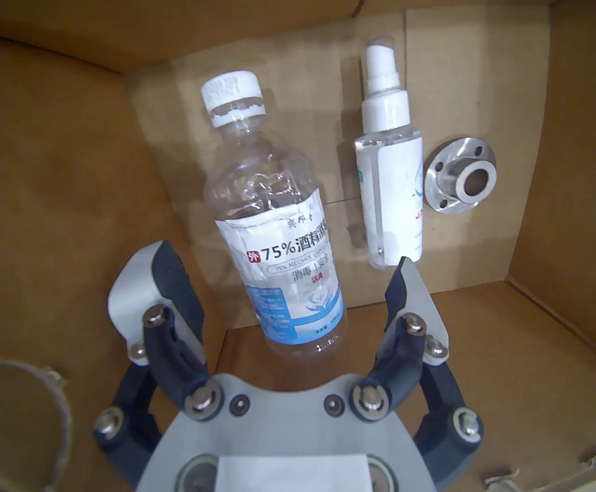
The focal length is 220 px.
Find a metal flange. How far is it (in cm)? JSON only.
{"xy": [461, 174], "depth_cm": 14.1}
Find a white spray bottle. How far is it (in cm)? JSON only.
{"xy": [391, 177], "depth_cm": 12.9}
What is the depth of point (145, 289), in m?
0.084
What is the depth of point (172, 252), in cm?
10.9
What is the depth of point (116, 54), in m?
0.105
